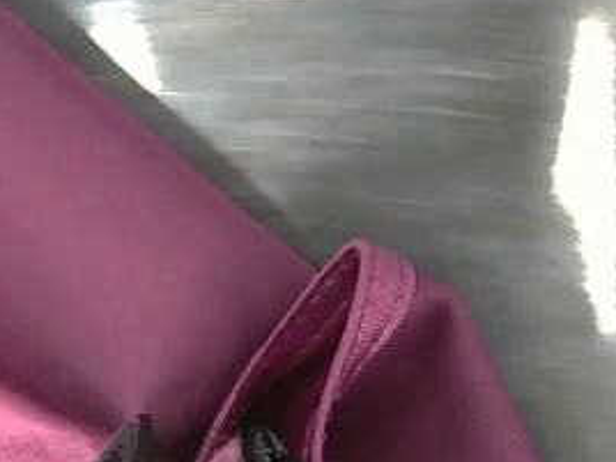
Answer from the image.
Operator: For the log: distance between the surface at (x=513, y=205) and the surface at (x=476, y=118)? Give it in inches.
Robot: 0.5 in
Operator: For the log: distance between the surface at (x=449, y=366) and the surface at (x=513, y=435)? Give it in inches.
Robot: 0.6 in
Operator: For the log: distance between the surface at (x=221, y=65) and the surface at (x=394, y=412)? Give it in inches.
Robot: 2.4 in
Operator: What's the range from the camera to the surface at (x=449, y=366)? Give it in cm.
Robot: 13.9 cm
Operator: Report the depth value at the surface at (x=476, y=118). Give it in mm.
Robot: 129 mm
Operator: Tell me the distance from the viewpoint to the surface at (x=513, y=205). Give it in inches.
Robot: 5.2 in
